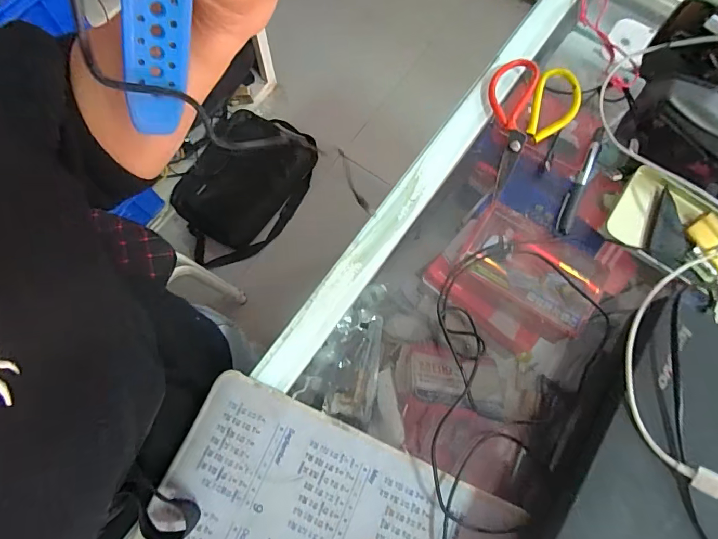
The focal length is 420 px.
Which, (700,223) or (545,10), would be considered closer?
(700,223)

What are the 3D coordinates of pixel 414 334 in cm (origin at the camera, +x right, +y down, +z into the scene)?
(8.3, 9.8, 63.0)

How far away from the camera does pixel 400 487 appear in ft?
1.13

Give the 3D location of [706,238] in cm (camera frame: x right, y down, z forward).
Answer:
(33.7, -3.0, 40.3)

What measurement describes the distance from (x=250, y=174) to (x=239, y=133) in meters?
0.15

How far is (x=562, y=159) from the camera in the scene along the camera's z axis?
0.56 m

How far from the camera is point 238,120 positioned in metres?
1.41

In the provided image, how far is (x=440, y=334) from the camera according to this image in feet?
1.98

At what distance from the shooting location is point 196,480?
0.34 metres

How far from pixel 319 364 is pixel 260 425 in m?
0.27

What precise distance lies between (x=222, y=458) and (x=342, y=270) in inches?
7.61

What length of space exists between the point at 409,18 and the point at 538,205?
161.3 centimetres

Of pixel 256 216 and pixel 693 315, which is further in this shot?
pixel 256 216

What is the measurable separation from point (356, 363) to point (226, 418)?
0.926 feet

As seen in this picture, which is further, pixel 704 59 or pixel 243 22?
pixel 704 59

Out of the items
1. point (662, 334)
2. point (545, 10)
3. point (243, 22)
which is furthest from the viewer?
point (545, 10)

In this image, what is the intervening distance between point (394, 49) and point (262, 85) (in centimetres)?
72.6

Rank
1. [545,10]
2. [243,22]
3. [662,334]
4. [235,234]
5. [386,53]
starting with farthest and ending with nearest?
[386,53] > [235,234] > [545,10] > [662,334] > [243,22]

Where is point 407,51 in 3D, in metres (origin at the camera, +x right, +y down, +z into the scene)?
(0.212, -0.958, 1.828)

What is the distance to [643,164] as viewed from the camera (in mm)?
418

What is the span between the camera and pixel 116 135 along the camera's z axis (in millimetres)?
231

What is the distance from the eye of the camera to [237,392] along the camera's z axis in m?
0.36

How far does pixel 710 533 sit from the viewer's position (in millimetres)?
273
